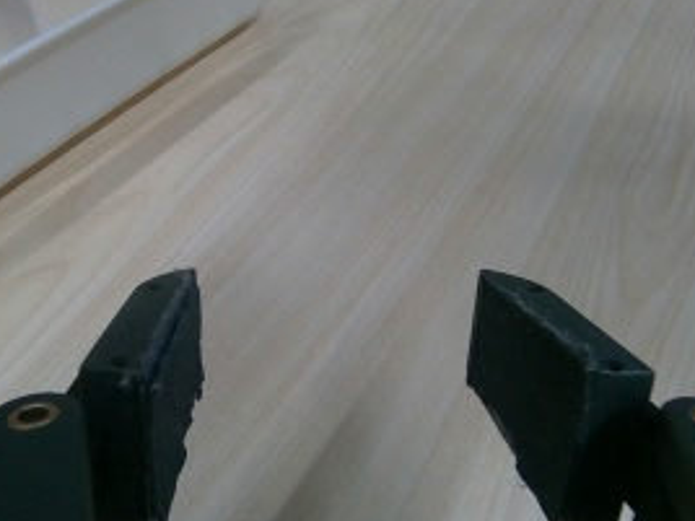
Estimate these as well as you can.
est. distance the surface at (545, 169) to the surface at (325, 231): 100 mm
the surface at (270, 1) range from camera: 300 mm
spatial distance the surface at (416, 517) to the surface at (688, 136): 217 mm
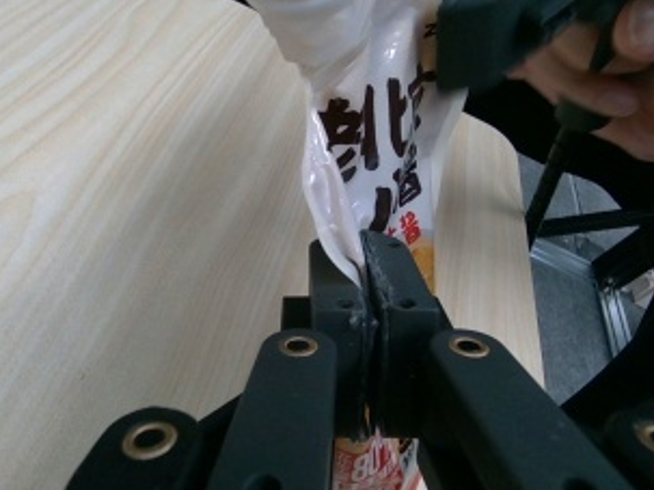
est. distance the surface at (298, 165) to the surface at (270, 283): 77 mm
the surface at (298, 165) range from camera: 245 mm
spatial distance the surface at (495, 199) to the surface at (150, 422): 273 mm
